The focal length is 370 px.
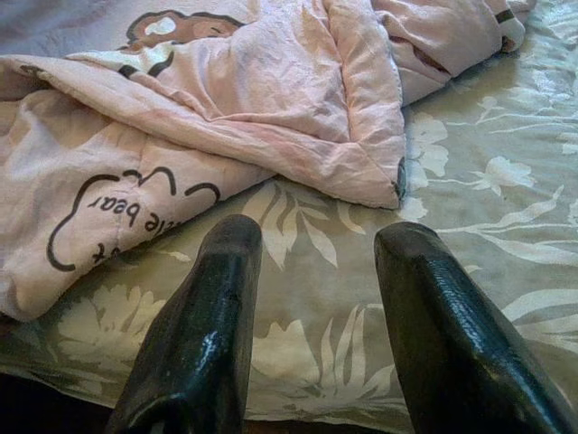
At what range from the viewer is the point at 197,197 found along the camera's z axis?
0.29 metres

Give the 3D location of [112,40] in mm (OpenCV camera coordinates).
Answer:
(-214, -215, 441)

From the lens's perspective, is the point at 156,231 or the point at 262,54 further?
the point at 262,54

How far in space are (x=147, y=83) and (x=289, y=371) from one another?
276 mm

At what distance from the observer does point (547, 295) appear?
0.27 m

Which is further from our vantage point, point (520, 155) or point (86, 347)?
point (520, 155)

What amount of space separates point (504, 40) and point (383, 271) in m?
0.43

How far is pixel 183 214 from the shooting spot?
0.29 meters

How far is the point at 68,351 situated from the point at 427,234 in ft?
1.02

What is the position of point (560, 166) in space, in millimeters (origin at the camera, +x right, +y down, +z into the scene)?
(251, -46, 330)

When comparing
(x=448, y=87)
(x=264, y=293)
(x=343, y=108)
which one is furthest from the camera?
(x=448, y=87)

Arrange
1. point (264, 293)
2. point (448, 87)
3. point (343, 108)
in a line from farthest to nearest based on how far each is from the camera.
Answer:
point (448, 87), point (343, 108), point (264, 293)

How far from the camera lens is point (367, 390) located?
26.7 cm

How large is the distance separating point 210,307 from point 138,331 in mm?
253

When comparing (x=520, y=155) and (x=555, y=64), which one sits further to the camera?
(x=555, y=64)

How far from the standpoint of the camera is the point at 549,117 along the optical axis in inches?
14.58

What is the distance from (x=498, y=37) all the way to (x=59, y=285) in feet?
1.58

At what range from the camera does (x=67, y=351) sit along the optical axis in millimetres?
292

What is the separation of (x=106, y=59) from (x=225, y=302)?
1.175 feet

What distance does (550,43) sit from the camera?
448 mm

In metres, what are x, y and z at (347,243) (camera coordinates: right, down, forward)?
(0.047, 0.022, 0.291)

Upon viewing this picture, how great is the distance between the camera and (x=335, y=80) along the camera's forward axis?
1.056ft

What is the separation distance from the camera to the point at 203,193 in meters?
0.29
